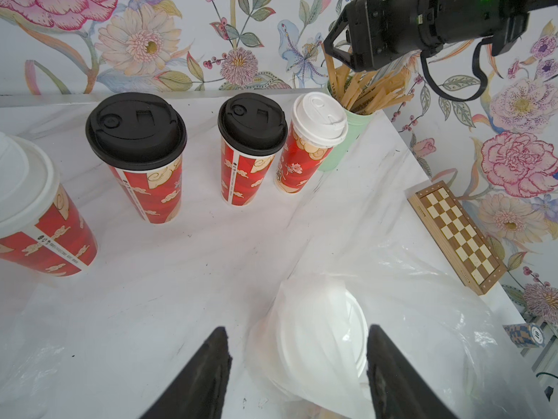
Distance from camera to point (440, 234): does it exceed 27cm? Write 1 for yes and 0 for no.
1

Distance from camera to point (106, 59): does it exceed 20cm? Write 1 for yes and 0 for no.
1

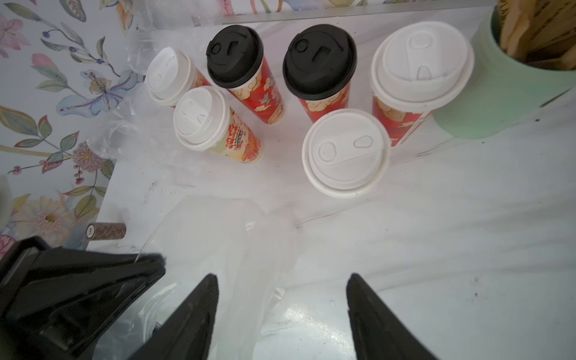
Distance from camera to the straw cup at (498, 93): does it exceed 50cm? Write 1 for yes and 0 for no.
0

Distance from camera to the table at (467, 249): does it exceed 20cm? Write 1 for yes and 0 for no.
1

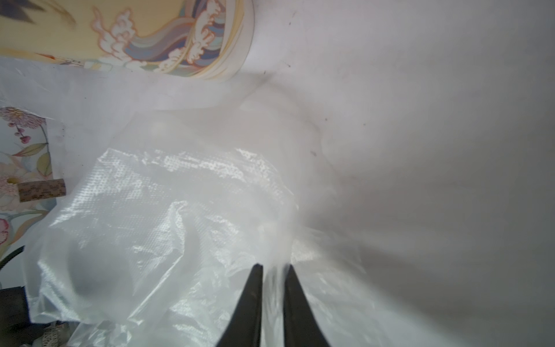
Distance from camera to point (471, 111): does it exceed 5cm? Write 1 for yes and 0 for no.
1

Distance from camera to point (169, 100): does it exceed 6cm? Write 1 for yes and 0 for no.
1

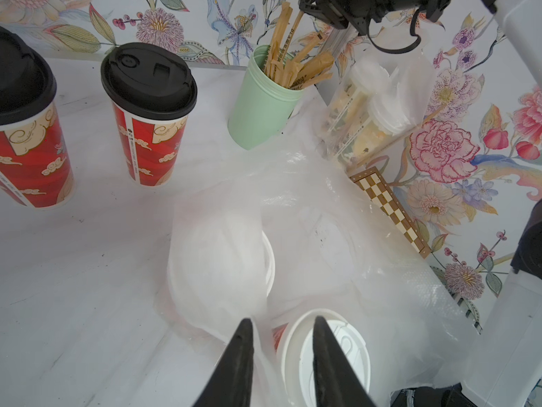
Distance from camera to point (354, 119): does it exceed 31cm? Write 1 for yes and 0 for no.
1

Distance from camera to point (455, 155): does it exceed 25cm? Write 1 for yes and 0 for no.
1

